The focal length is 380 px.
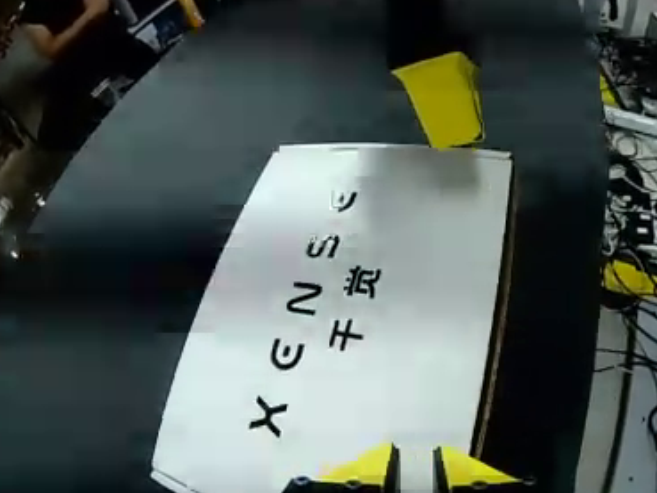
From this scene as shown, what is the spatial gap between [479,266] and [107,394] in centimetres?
26.1

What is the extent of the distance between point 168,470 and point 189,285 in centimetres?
12.7

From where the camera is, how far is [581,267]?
0.169 m

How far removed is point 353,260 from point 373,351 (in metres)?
0.041

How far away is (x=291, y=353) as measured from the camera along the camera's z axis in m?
0.146

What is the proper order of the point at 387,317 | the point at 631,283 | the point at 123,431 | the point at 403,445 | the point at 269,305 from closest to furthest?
the point at 403,445 → the point at 387,317 → the point at 269,305 → the point at 123,431 → the point at 631,283

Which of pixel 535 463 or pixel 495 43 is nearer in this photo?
pixel 535 463

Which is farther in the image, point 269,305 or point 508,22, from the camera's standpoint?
point 508,22

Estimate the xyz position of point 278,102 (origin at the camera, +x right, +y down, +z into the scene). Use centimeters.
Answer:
(-5.2, -13.7, 34.0)

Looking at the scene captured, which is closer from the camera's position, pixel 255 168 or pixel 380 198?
pixel 380 198

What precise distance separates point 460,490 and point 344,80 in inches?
13.07

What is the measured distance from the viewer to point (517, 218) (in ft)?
0.645

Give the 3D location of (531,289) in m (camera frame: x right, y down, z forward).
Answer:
(0.103, 0.020, 0.172)

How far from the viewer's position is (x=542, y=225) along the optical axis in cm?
19.0

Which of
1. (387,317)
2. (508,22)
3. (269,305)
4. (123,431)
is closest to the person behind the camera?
(387,317)

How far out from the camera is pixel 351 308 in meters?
0.145

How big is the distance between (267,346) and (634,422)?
34.15 inches

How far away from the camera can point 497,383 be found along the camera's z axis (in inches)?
6.00

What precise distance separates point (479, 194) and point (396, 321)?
2.94 inches

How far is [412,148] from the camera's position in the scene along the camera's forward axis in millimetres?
193

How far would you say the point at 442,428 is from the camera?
11.0 cm

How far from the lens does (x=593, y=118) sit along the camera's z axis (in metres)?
0.225

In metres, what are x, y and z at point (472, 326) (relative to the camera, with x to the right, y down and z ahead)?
(0.051, 0.028, 0.125)
